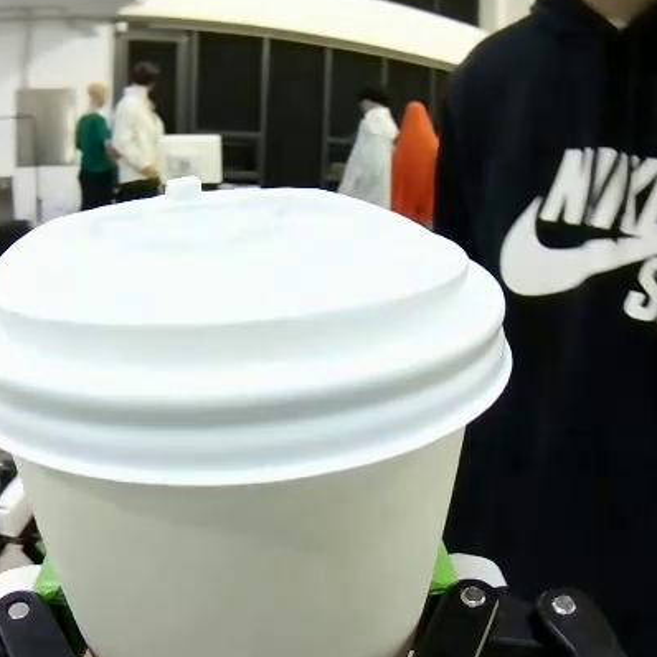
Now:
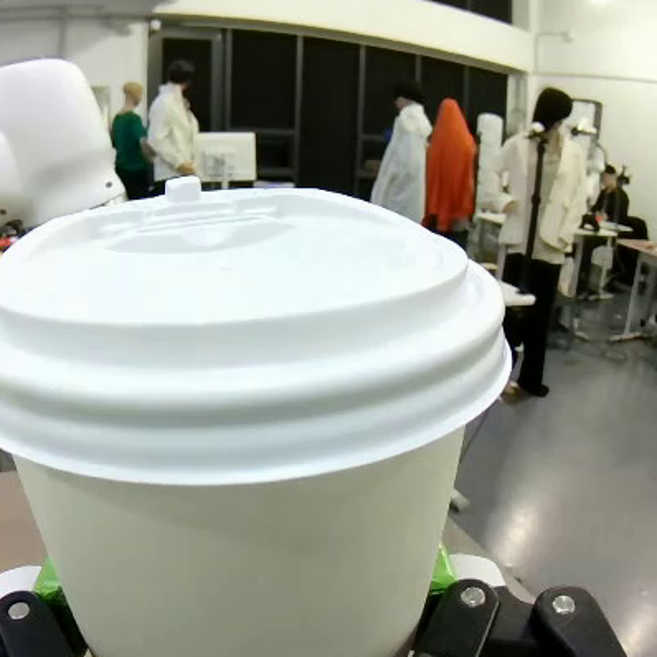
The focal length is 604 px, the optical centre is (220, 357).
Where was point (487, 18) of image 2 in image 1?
[454, 21]
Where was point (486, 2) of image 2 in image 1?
[453, 5]
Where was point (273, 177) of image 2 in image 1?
[238, 180]
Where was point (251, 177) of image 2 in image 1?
[217, 180]
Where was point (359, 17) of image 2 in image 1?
[325, 19]
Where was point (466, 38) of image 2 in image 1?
[432, 41]
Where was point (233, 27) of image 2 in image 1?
[199, 29]
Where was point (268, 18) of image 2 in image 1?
[234, 20]
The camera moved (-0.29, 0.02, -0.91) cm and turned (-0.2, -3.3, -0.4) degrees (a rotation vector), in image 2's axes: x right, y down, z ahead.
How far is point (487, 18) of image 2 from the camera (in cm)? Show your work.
Same point in image 1: (454, 21)
Lens distortion: too large to triangulate
Depth by eye ≈ 644.4 cm
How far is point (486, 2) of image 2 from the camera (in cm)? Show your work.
Same point in image 1: (453, 5)
Lens distortion: too large to triangulate
Depth by eye ≈ 637.8 cm
